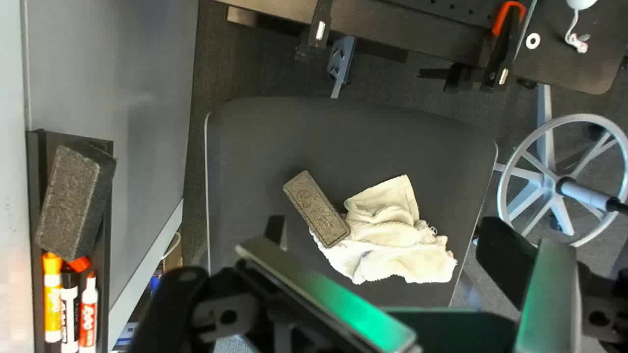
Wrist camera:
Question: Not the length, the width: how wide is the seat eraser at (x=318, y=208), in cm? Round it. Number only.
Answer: 5

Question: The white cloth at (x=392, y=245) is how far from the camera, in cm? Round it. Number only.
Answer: 62

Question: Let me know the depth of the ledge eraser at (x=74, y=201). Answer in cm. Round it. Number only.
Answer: 38

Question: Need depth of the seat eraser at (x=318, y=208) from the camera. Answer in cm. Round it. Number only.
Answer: 59

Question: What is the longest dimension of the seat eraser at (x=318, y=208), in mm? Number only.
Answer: 133

